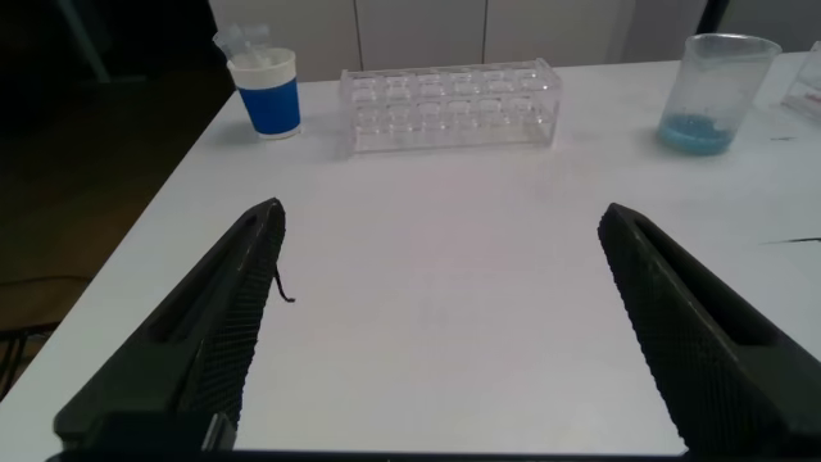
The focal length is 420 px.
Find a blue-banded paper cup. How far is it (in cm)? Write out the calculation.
Location: (263, 72)
Endpoints: (242, 96), (296, 91)
Apparent size = √((296 − 242)² + (96 − 91)²) = 54 px
True size ≈ 6.3 cm
Depth = focal length × true size ÷ apparent size = 420 × 6.3 ÷ 54 = 49.0 cm
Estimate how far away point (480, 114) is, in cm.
45.8
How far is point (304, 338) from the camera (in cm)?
29.4
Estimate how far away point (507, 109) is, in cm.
45.7
